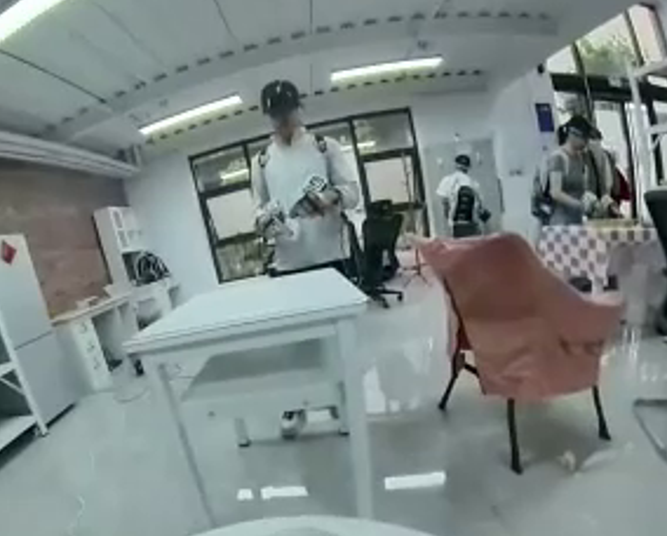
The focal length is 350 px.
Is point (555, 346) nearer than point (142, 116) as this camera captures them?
Yes

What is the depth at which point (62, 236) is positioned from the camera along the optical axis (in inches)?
128.07

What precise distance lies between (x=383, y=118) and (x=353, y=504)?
16.158 feet

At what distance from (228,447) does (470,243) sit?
4.312ft

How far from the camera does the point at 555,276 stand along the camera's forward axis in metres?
1.052

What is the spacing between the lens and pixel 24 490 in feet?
3.594

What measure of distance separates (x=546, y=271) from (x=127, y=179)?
5323 millimetres

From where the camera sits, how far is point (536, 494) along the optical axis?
101.7 centimetres

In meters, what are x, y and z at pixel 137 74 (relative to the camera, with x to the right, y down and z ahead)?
(-1.656, -1.917, 2.964)

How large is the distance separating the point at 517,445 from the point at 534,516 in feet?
0.896

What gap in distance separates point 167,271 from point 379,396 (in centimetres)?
394.5

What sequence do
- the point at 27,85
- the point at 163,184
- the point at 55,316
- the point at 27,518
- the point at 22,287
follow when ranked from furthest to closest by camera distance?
the point at 163,184 > the point at 55,316 > the point at 27,85 > the point at 22,287 > the point at 27,518

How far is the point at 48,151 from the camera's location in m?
2.890

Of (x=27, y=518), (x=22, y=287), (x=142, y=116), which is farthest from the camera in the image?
(x=142, y=116)

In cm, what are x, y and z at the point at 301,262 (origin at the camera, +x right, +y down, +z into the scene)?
(-13.2, -2.7, 155.8)

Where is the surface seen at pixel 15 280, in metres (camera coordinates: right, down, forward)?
(-2.132, -0.057, 1.846)

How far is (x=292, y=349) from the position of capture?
1.100 metres

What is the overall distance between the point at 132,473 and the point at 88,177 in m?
4.242

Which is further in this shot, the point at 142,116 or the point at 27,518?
the point at 142,116

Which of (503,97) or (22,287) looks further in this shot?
(503,97)

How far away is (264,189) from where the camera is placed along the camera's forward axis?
5.422 ft

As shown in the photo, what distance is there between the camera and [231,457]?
1387 millimetres

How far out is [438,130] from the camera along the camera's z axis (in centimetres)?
494.1
